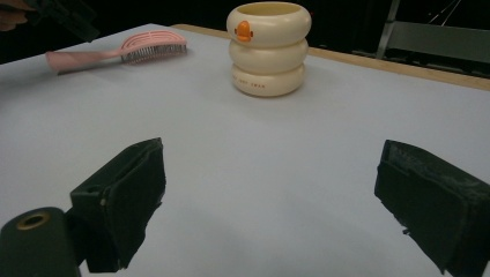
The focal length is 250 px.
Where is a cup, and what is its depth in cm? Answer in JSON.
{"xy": [268, 49], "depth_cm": 28.8}
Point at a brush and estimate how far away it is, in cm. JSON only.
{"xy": [124, 51], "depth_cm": 42.4}
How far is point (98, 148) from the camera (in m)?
0.261
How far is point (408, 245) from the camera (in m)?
0.168
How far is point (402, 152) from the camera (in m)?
0.077
